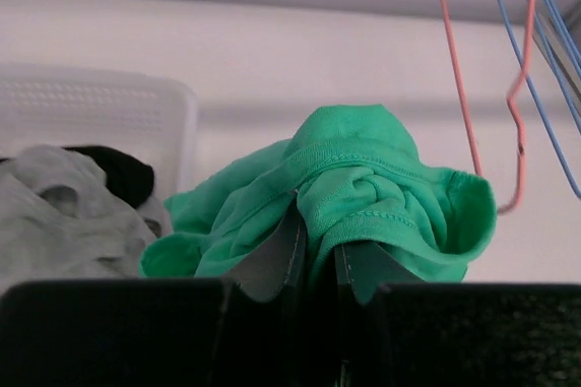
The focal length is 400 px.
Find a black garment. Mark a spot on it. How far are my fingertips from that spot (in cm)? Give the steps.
Where the fingertips would meet: pixel (323, 207), depth ≈ 14.9 cm
Black garment: pixel (129, 176), depth ≈ 40.5 cm
Forward = object depth − fingertip depth = 40.5 − 14.9 = 25.6 cm
Right of the fingertips ≈ -20.1 cm
Down from the fingertips ≈ -0.2 cm
Straight-line distance = √(forward² + right² + down²) = √(25.6² + (-20.1)² + (-0.2)²) = 32.5 cm
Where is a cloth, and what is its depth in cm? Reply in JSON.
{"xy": [350, 166], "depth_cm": 13.0}
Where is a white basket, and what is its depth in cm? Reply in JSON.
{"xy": [140, 115], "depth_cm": 49.3}
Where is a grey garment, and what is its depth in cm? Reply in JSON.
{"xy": [66, 229], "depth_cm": 33.4}
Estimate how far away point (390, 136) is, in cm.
14.9
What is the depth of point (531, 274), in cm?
56.4
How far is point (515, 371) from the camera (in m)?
0.029
